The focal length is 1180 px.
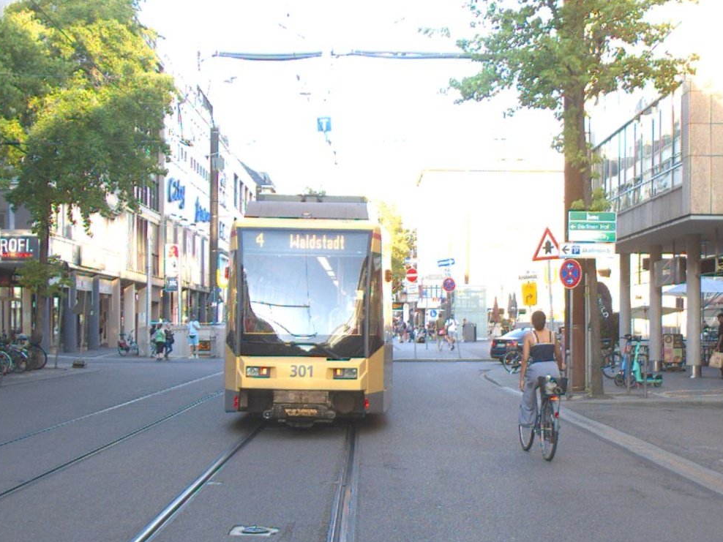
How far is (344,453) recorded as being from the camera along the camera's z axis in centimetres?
1452

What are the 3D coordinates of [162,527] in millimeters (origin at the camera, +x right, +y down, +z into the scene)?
(-1547, 1905, 9235)

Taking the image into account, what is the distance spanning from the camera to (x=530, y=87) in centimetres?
2425

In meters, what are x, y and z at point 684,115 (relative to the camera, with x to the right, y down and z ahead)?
(7.82, -3.58, 28.37)

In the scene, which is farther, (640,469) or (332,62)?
(332,62)

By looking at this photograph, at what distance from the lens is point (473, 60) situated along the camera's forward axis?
2541 cm

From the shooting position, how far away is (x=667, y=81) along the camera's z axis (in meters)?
25.2

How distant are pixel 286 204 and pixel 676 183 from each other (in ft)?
49.7

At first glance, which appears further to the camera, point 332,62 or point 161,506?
point 332,62

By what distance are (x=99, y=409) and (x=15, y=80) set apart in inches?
333

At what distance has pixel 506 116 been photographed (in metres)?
26.4

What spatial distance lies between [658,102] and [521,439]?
1806 centimetres

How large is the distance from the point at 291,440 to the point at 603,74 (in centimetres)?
1314

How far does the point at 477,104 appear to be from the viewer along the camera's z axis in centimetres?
2654

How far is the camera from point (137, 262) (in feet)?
242

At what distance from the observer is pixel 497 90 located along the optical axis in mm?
23710

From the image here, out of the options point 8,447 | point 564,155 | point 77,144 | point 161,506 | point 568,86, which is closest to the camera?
point 161,506

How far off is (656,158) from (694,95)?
4917 mm

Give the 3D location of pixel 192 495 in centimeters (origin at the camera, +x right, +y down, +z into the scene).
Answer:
(-155, 197, 1088)

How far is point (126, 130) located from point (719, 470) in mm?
25097

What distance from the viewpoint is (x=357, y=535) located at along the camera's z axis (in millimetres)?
8725

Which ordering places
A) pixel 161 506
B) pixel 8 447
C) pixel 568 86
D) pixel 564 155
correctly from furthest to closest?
pixel 564 155 > pixel 568 86 > pixel 8 447 > pixel 161 506

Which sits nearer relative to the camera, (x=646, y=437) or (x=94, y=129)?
(x=646, y=437)
